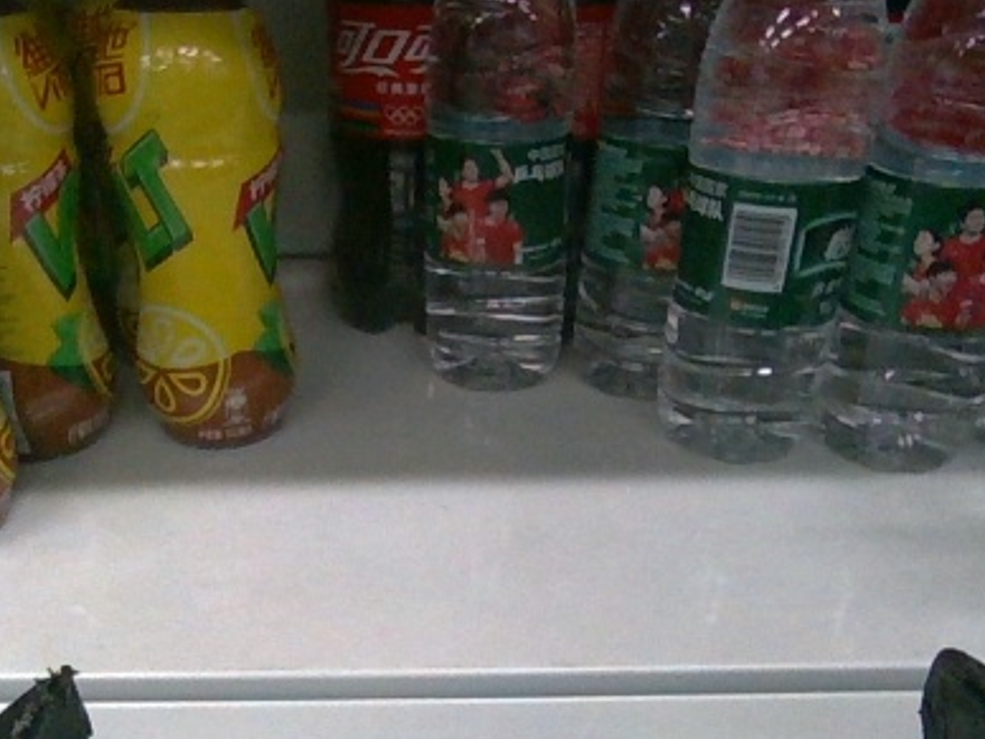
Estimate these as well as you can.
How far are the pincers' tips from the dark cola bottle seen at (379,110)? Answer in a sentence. I'd put it at 0.412 m.
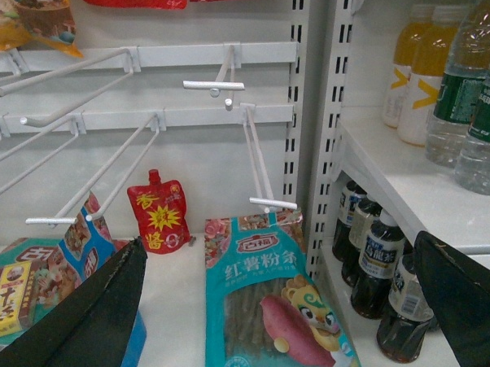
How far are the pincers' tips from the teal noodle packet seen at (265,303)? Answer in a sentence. I'd put it at 0.405 m.
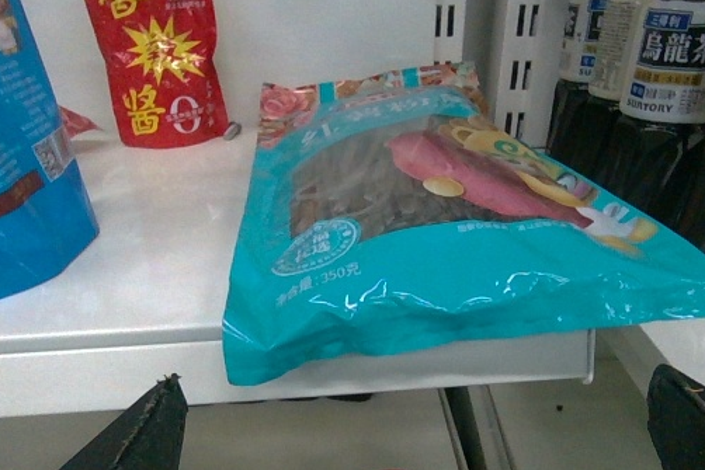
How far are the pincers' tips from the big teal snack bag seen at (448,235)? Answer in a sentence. I'd put it at 0.147 m.
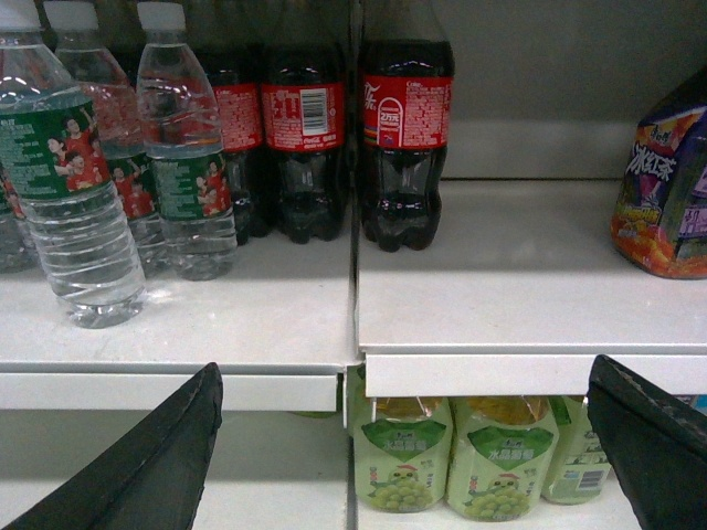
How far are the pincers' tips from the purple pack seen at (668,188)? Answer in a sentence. I'd put it at 0.372 m.
